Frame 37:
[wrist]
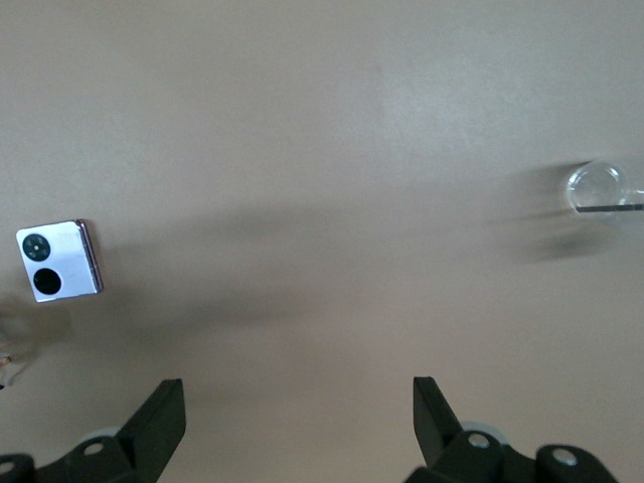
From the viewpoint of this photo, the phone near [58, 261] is 0.433 meters away.
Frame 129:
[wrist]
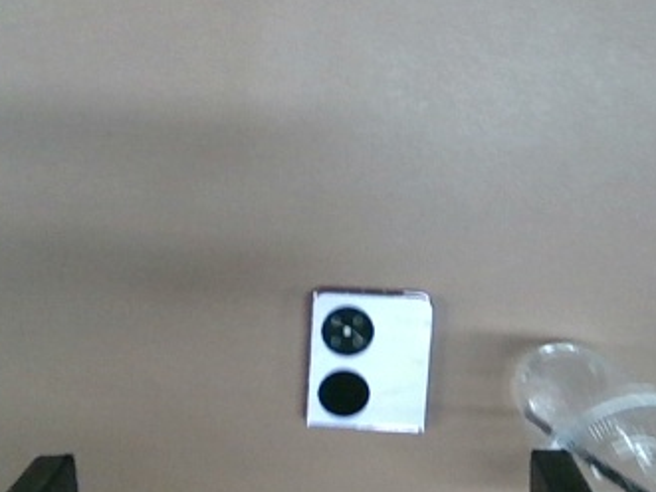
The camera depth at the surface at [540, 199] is 0.467 meters.
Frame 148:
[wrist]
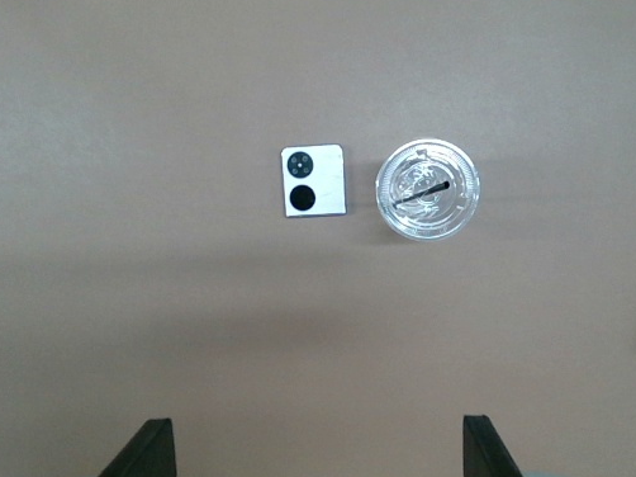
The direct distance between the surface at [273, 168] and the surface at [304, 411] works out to 0.324 meters.
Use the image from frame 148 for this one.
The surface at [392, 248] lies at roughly 0.614 meters from the camera.
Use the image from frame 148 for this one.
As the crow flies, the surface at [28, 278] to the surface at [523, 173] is 0.654 meters.
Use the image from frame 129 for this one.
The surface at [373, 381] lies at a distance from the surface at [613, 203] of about 0.184 meters.
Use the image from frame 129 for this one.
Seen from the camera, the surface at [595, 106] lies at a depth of 0.455 meters.
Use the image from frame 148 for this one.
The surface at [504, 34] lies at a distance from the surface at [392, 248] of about 0.286 meters.
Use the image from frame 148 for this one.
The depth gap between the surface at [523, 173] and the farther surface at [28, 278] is 0.089 meters.
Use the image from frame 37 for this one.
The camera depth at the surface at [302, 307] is 0.449 meters.
